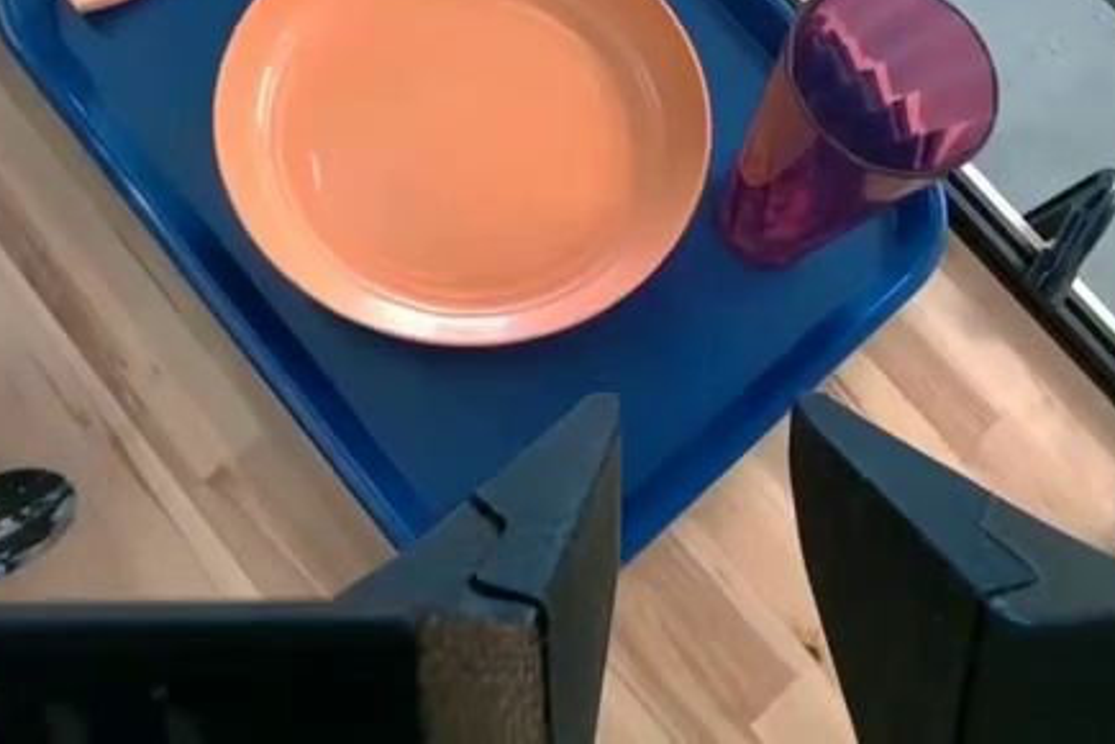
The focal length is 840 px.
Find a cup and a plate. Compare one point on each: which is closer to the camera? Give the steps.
Cup: at (872, 119), depth: about 32.2 cm
Plate: at (462, 103), depth: about 45.7 cm
Depths: 32.2 < 45.7
Answer: cup
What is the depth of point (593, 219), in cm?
44.9
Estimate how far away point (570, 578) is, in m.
0.065
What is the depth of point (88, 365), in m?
0.394
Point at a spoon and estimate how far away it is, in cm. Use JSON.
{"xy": [8, 516], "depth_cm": 34.3}
